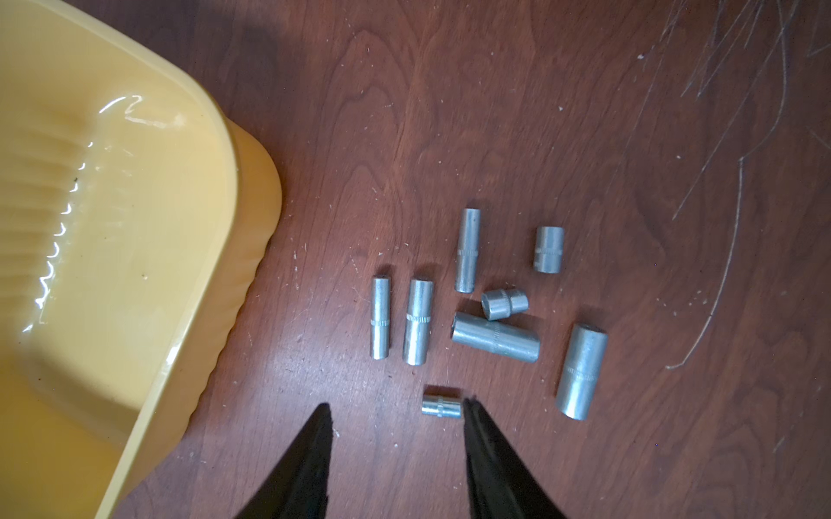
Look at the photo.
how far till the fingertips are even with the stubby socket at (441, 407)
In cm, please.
5.4
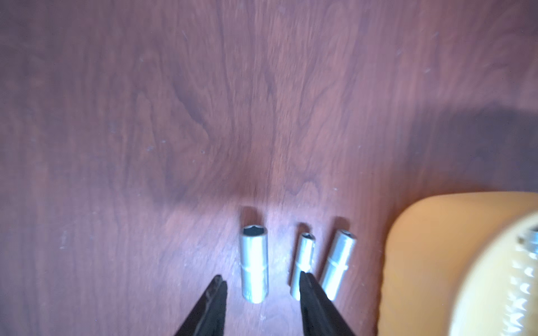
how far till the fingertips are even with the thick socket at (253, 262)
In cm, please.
2.5
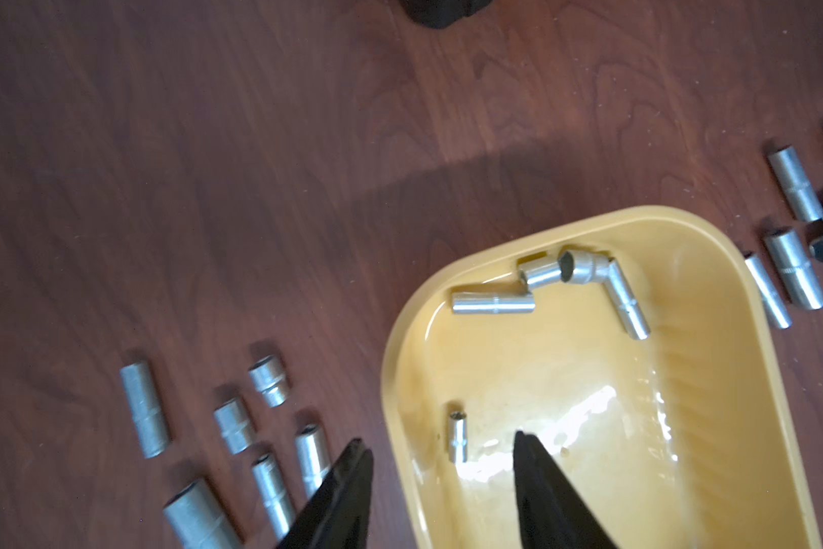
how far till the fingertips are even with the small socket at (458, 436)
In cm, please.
6.4
